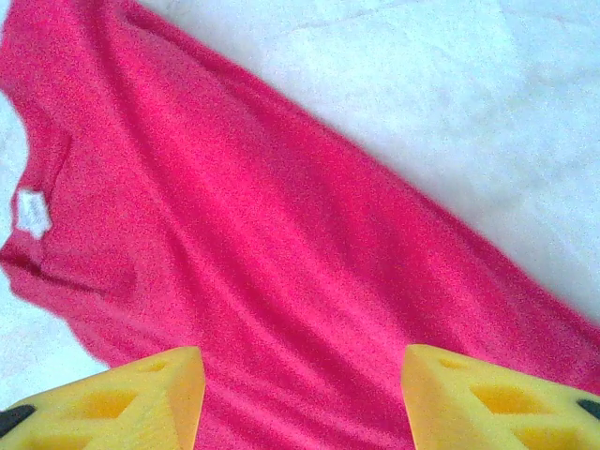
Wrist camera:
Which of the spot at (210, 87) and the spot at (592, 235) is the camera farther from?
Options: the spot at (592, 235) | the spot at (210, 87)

the spot at (210, 87)

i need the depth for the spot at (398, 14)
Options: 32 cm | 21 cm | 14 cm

14 cm

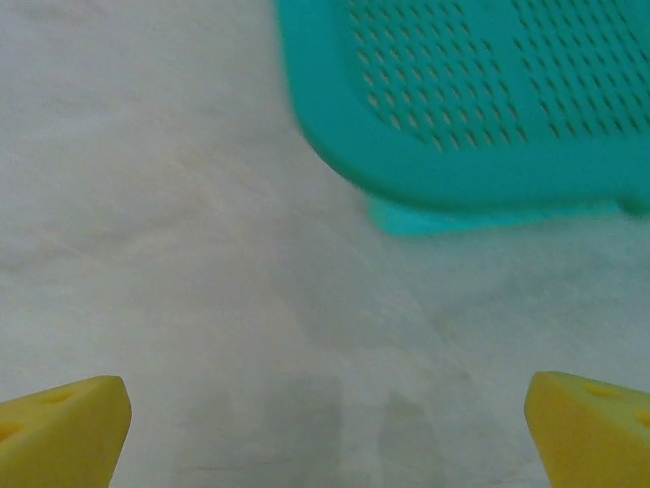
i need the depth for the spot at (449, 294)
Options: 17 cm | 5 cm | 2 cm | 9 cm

17 cm

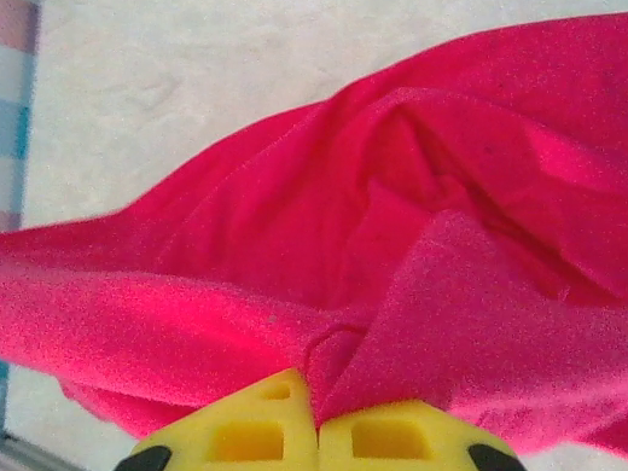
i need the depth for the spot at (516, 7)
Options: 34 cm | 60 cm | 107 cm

34 cm

